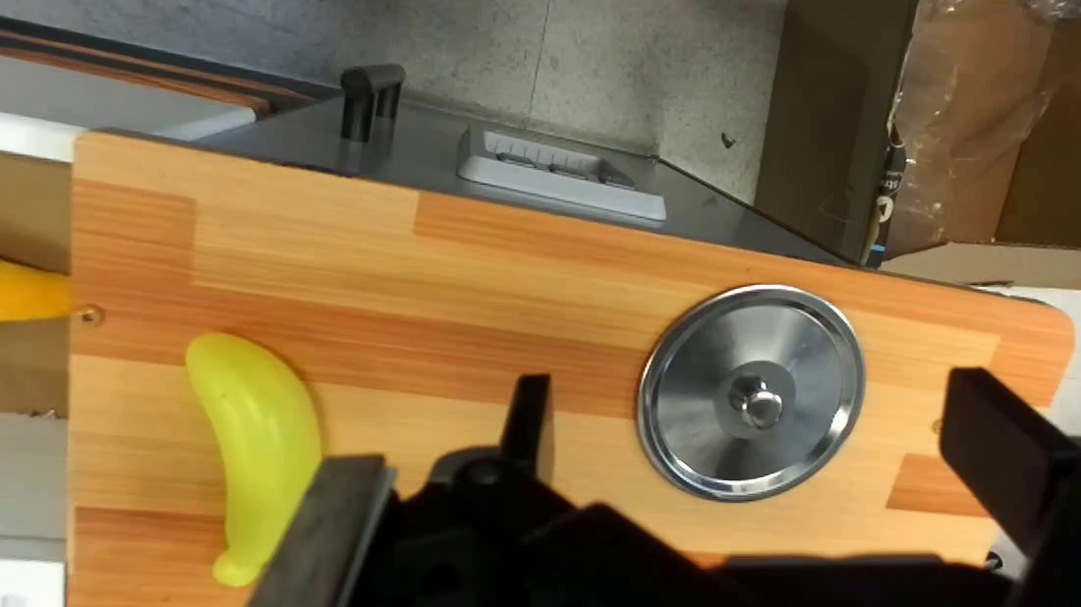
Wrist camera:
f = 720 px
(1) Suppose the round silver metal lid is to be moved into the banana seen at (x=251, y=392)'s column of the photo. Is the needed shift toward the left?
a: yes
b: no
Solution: a
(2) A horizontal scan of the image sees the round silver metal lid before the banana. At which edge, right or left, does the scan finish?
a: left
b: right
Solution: a
